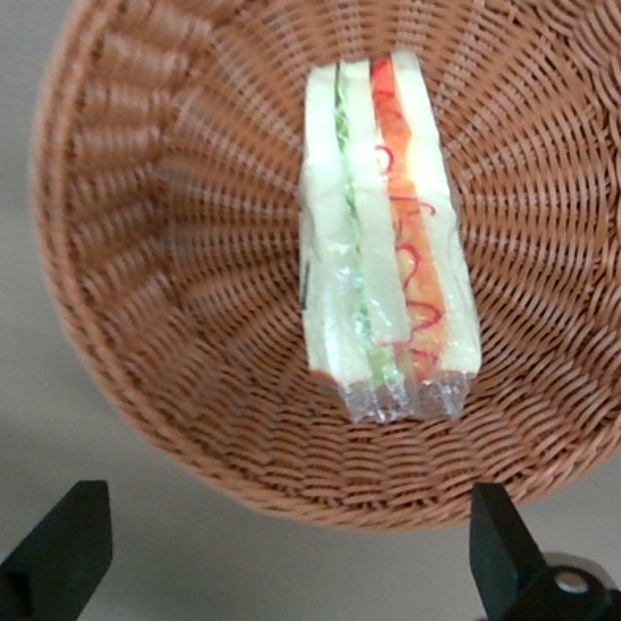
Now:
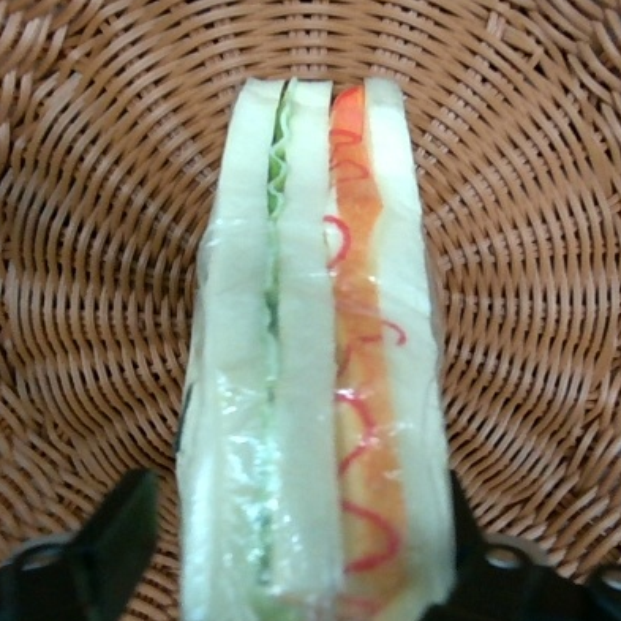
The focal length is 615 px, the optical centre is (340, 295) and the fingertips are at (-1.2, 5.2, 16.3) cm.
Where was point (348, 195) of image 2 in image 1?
[388, 131]
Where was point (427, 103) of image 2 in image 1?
[438, 62]
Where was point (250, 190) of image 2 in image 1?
[326, 138]
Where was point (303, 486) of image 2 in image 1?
[383, 291]
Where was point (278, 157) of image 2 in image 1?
[341, 115]
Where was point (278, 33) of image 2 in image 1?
[328, 33]
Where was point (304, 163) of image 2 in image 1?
[358, 116]
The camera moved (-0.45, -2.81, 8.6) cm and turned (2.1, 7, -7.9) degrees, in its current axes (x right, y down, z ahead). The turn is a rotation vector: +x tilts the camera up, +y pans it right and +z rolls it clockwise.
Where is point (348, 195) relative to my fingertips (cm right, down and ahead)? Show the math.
In image 1: (388, 131)
Lens distortion: small
With the camera's turn undone = (388, 131) rotated by (-2.1, -7, 7.9) degrees = (333, 158)
Parallax in y = 158 - 195 = -37 px
Pixels from centre = 158 - 295 = -137 px
Depth = (focal length * move down - pixels from centre * move ahead) / parallax = (615 * (-2.81) - (-137) * 8.6) / (-37) = (-1728.15 - (-1178.2)) / (-37) = -549.95 / (-37) = 14.9 cm
Right of the camera = (x - centre x) * depth / focal length = (348 - 340) * 14.9 / 615 = 0.2 cm
Down from the camera = (y - centre y) * depth / focal length = (195 - 295) * 14.9 / 615 = -2.4 cm
From the fingertips = (right, down, depth) - fingertips = (0.2, -2.4, 14.9) - (-1.2, 5.2, 16.3) = (1.4, -7.6, -1.4) cm
Would closing now pinch that exact spot? no
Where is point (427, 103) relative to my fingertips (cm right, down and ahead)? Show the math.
In image 1: (438, 62)
Lens distortion: small
With the camera's turn undone = (438, 62) rotated by (-2.1, -7, 7.9) degrees = (390, 101)
Parallax in x = 390 - 427 = -37 px
Pixels from centre = 390 - 340 = 50 px
Depth = (focal length * move right - pixels from centre * move ahead) / parallax = (615 * (-0.45) - 50 * 8.6) / (-37) = (-276.75 - 430) / (-37) = -706.75 / (-37) = 19.1 cm
Right of the camera = (x - centre x) * depth / focal length = (427 - 340) * 19.1 / 615 = 2.7 cm
Down from the camera = (y - centre y) * depth / focal length = (103 - 295) * 19.1 / 615 = -6.0 cm
From the fingertips = (right, down, depth) - fingertips = (2.7, -6.0, 19.1) - (-1.2, 5.2, 16.3) = (3.9, -11.2, 2.8) cm
Would closing now pinch that exact spot? no
